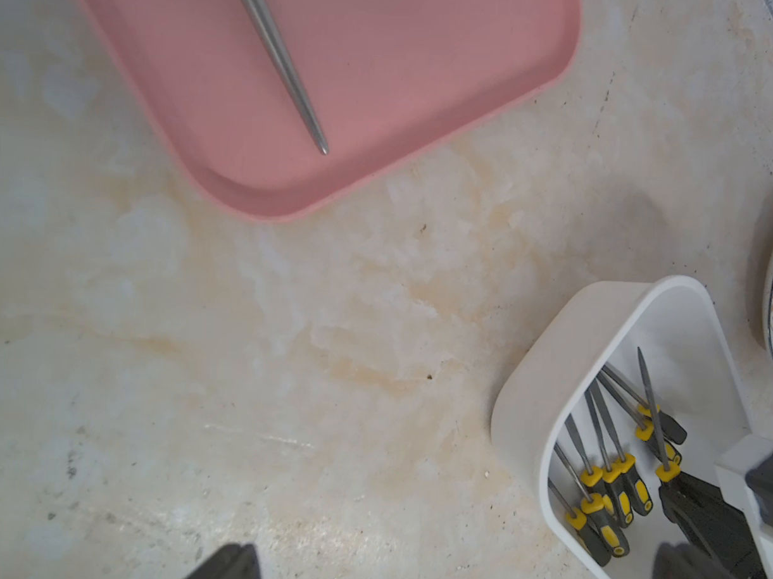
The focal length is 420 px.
Input: In a straight line, how far is the pink tray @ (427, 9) from the fingertips? In inches, please. Reply in plain English.
Output: About 8 inches from the pink tray.
